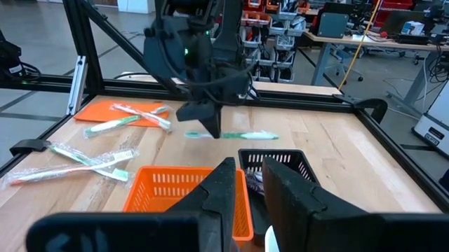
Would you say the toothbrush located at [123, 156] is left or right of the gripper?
left

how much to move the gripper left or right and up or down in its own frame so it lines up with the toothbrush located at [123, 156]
left: 0.189 m; down: 0.131 m

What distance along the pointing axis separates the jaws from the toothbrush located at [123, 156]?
about 0.256 m

